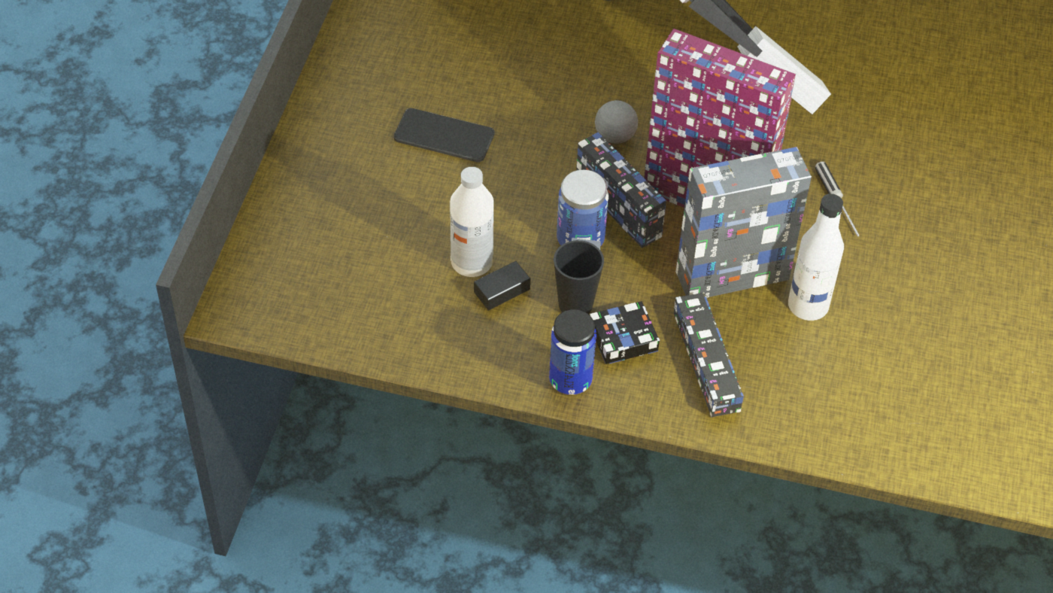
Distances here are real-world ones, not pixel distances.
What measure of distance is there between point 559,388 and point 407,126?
0.55 metres

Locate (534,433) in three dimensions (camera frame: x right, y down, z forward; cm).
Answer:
(1.4, 24.4, 336.4)

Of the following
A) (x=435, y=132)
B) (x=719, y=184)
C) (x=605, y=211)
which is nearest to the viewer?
(x=719, y=184)

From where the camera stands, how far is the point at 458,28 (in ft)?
10.18

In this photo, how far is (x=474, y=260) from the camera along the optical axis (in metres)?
2.76

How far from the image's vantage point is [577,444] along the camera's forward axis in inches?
131.99

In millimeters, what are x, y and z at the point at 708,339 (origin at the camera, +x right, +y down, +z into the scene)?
(257, 60, 2683)

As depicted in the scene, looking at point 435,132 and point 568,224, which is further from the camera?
point 435,132

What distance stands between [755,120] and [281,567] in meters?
1.15

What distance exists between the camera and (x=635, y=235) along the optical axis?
283.0cm

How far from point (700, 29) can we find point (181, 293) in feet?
3.25

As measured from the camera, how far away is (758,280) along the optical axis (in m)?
2.78

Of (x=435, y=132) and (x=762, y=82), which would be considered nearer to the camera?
(x=762, y=82)

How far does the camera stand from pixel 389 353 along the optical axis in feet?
8.87

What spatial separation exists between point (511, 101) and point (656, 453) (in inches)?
28.46

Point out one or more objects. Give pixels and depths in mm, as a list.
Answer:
- box (624, 190): 2788 mm
- bottle (471, 225): 2696 mm

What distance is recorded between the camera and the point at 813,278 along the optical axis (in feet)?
8.79

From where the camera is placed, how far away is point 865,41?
3.10 metres
